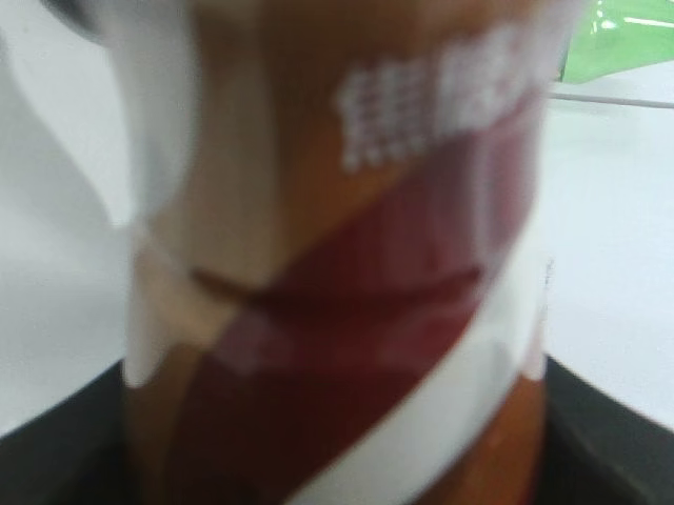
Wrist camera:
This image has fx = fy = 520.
* **the surface at <79, 422> depth value:** 7.3 cm
* **measured depth of the surface at <52, 269>:** 16.6 cm
* **est. distance the surface at <79, 422> to the surface at <593, 443>:** 6.9 cm
